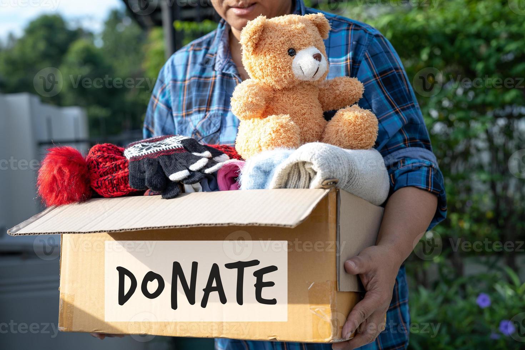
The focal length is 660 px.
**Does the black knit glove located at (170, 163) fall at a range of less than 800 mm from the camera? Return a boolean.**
False

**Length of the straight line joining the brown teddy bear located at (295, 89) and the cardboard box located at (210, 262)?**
About 298 mm

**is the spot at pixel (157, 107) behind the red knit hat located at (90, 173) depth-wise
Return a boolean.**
True

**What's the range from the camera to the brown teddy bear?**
About 1023 mm

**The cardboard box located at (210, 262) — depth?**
About 941 mm

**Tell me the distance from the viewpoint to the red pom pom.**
About 985 mm

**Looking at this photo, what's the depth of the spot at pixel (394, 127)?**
About 1177 mm

